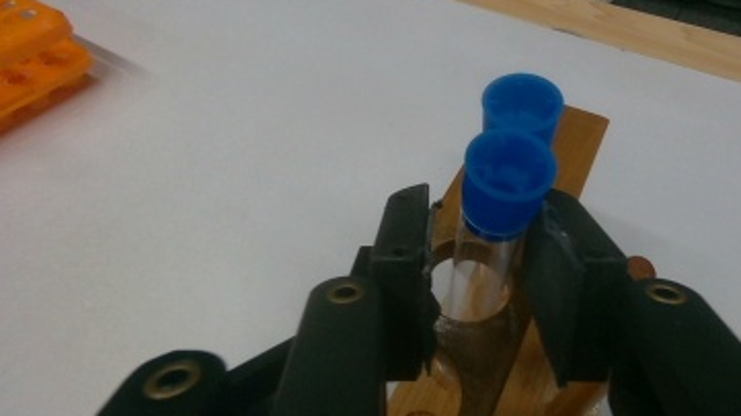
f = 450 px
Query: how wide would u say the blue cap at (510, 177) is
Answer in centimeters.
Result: 1.2 cm
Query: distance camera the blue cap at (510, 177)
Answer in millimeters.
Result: 69 mm
